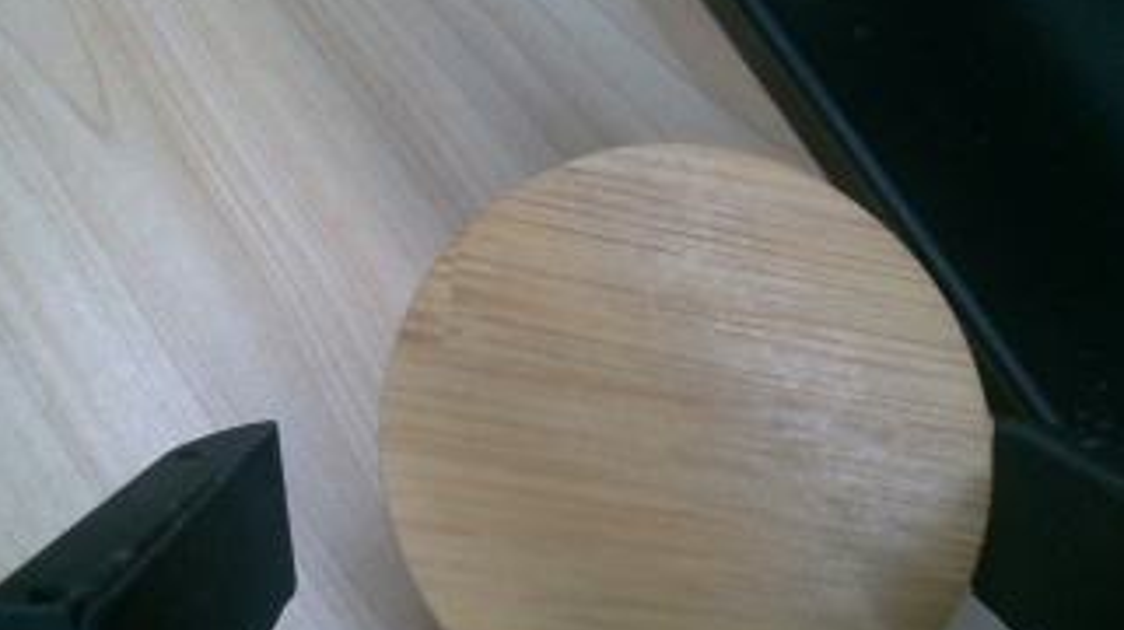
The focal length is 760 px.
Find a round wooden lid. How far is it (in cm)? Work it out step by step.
Location: (688, 425)
Endpoints: (383, 453), (989, 453)
Apparent span = 989 - 383 = 606 px
Actual span ≈ 6.6 cm
Distance from the camera = focal length · actual span / apparent span = 760 · 6.6 / 606 = 8.3 cm
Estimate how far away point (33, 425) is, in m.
0.157
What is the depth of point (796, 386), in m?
0.084
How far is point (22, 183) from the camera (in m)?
0.167
